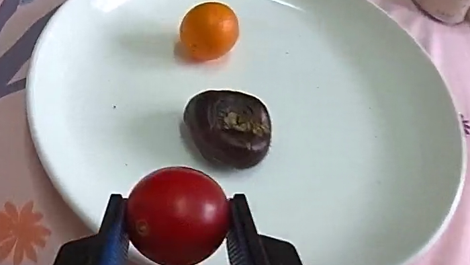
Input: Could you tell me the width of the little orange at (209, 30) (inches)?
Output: Approx. 1.5 inches
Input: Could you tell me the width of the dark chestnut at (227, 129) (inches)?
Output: Approx. 1.7 inches
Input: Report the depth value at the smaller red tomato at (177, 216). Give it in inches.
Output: Approx. 4.1 inches
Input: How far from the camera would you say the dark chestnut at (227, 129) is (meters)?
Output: Approx. 0.202 meters
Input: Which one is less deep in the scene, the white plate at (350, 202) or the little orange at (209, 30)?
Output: The white plate
